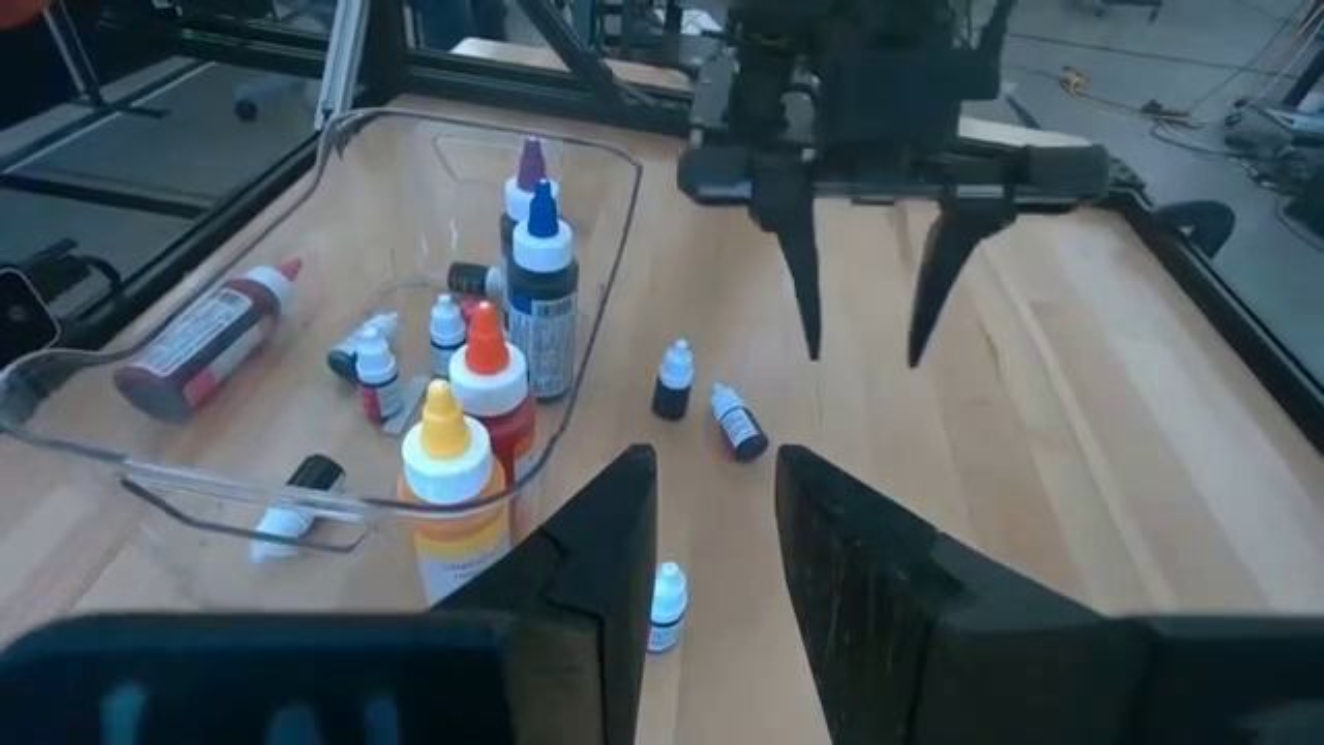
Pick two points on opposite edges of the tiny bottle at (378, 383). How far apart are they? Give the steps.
True size ≈ 4.7 cm
Endpoints: (366, 329), (386, 419)
Size in the image = √((386 - 366)² + (419 - 329)²) = 92 px
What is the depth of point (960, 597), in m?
0.061
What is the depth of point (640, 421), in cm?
36.0
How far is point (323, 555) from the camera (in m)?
0.279
